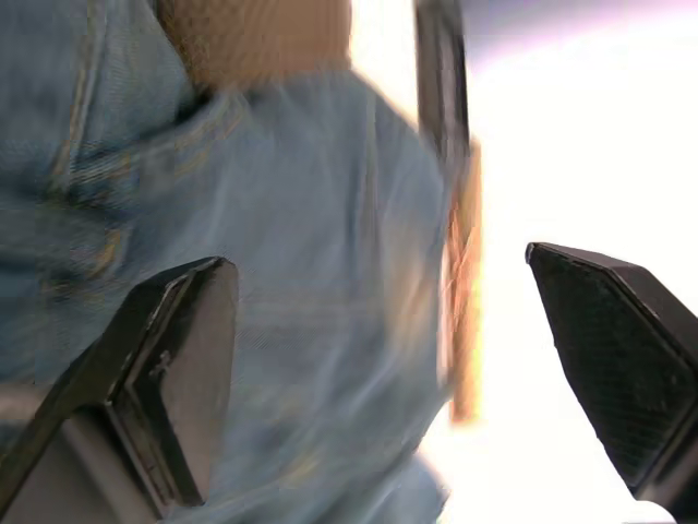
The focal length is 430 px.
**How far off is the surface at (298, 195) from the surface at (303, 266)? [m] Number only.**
0.036

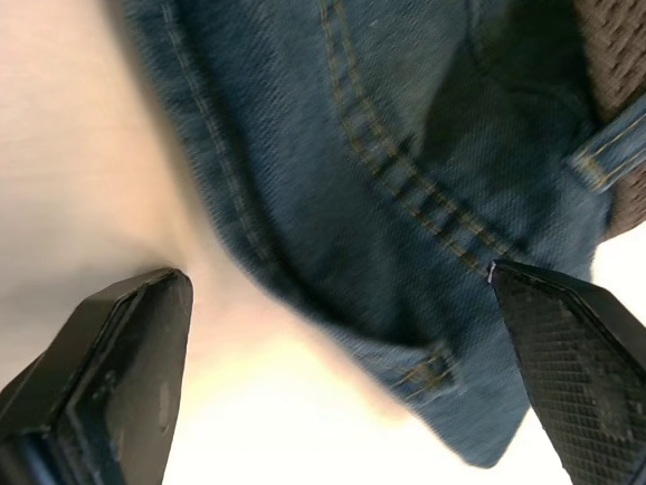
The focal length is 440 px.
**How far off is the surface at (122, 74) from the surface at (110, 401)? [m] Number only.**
0.059

